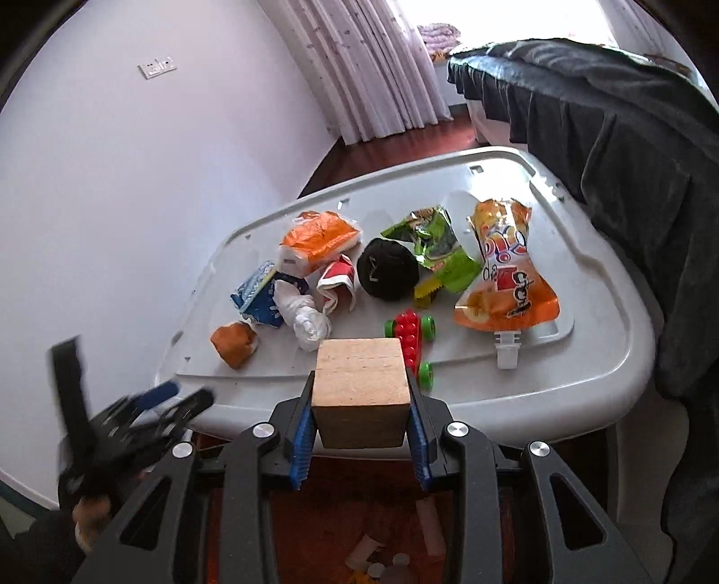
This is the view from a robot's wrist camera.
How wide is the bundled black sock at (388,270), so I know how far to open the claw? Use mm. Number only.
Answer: 55
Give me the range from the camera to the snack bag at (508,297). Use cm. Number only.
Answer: 18
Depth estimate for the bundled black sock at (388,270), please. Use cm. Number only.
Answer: 23
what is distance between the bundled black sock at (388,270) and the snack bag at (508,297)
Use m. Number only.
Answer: 0.10
